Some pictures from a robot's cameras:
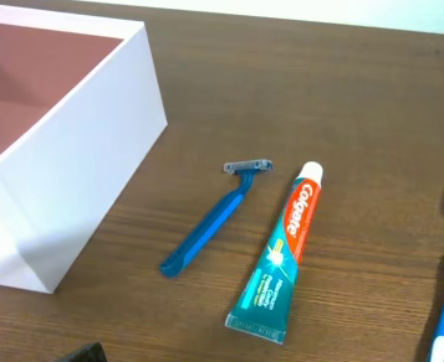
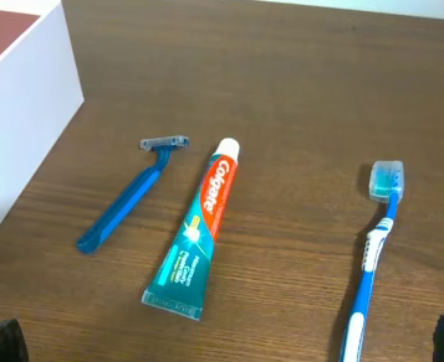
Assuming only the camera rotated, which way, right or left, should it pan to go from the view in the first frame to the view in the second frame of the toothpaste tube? right
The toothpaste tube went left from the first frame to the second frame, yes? yes
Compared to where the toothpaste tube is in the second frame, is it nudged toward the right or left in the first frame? right
